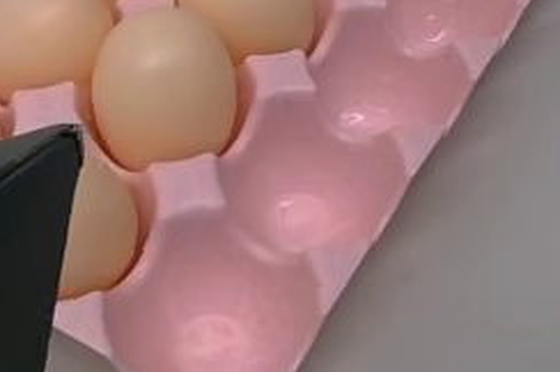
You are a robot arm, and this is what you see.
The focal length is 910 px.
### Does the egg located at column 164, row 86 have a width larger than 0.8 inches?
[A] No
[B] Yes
B

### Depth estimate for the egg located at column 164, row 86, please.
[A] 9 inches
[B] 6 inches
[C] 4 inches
A

